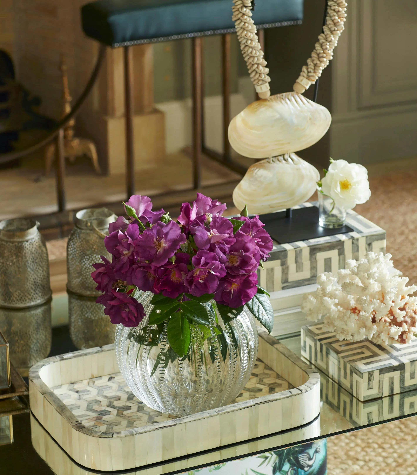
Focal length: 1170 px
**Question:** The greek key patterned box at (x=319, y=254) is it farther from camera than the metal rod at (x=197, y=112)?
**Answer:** no

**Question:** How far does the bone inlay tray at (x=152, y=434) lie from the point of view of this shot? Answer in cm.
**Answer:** 150.3 cm or so.

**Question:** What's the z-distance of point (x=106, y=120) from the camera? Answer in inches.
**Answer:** 151.3 in or so.

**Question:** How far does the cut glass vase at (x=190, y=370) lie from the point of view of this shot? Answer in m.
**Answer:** The depth is 1.527 m.

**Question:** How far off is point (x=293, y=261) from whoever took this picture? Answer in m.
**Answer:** 1.908 m, roughly.

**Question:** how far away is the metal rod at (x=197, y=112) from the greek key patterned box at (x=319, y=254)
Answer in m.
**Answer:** My estimate is 1.455 m.

